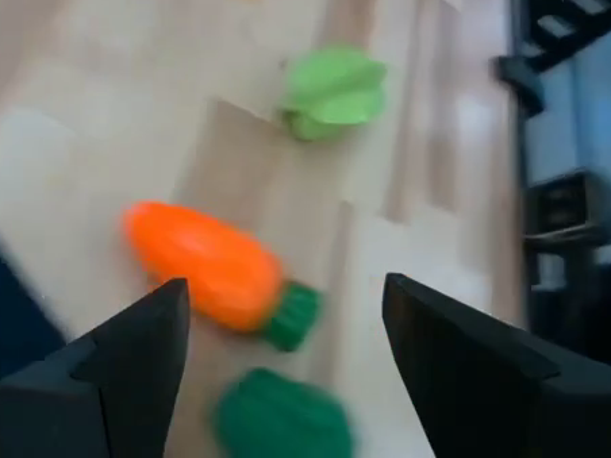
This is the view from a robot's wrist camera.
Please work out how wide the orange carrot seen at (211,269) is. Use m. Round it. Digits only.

0.04

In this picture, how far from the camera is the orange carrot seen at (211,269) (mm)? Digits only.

174

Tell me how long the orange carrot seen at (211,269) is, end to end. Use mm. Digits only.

89

